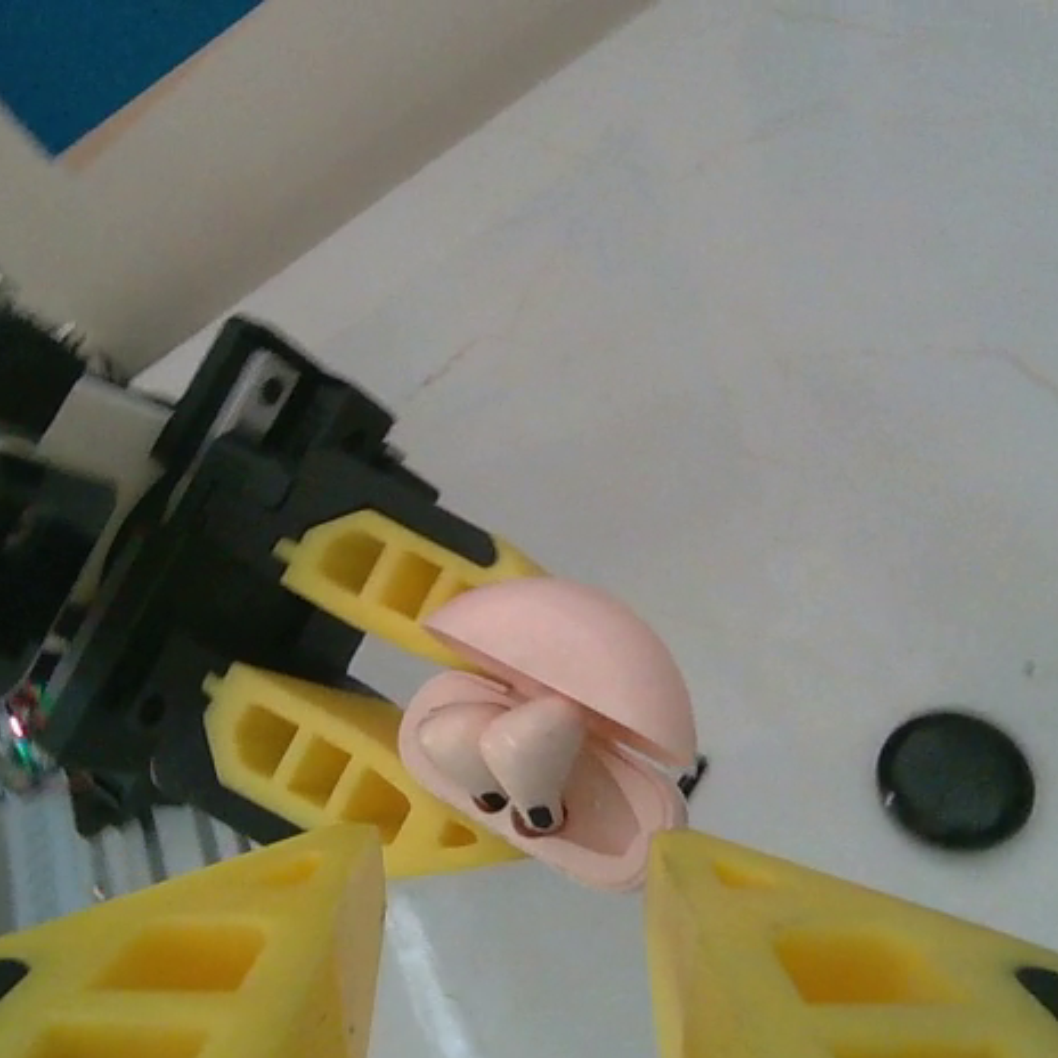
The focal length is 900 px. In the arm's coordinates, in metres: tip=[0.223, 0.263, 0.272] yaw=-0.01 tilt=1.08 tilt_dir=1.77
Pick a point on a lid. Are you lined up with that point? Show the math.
Lid: at (559, 637)
Going straight down, the gripper lands at: (796, 1044)
Gap right in the picture ≈ 0.000 m
Gap up in the picture ≈ 0.036 m
Picture right, in the arm's axes = (cos(yaw), sin(yaw)) = (cos(-0.01), sin(-0.01)) = (1.000, -0.010)
Picture up, in the arm's axes = (-sin(yaw), cos(yaw)) = (0.010, 1.000)
Move = gap right * picture right + gap up * picture up = 0.000 * (1.000, -0.010) + 0.036 * (0.010, 1.000) = (0.000, 0.036) m
Goal = tip + move = (0.223, 0.263) + (0.000, 0.036) = (0.223, 0.299) m
Distance to move = sqrt(0.000^2 + 0.036^2) = 0.036 m
Lined up (within 0.02 m)? 0.036 >= 0.02, so no
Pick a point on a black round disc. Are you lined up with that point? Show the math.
Black round disc: at (954, 780)
Going straight down, the gripper lands at: (796, 1044)
Gap right in the picture ≈ 0.066 m
Gap up in the picture ≈ 0.077 m
Picture right, in the arm's axes = (cos(yaw), sin(yaw)) = (cos(-0.01), sin(-0.01)) = (1.000, -0.010)
Picture up, in the arm's axes = (-sin(yaw), cos(yaw)) = (0.010, 1.000)
Move = gap right * picture right + gap up * picture up = 0.066 * (1.000, -0.010) + 0.077 * (0.010, 1.000) = (0.067, 0.076) m
Goal = tip + move = (0.223, 0.263) + (0.067, 0.076) = (0.290, 0.339) m
Distance to move = sqrt(0.067^2 + 0.076^2) = 0.101 m
Lined up (within 0.02 m)? 0.101 >= 0.02, so no
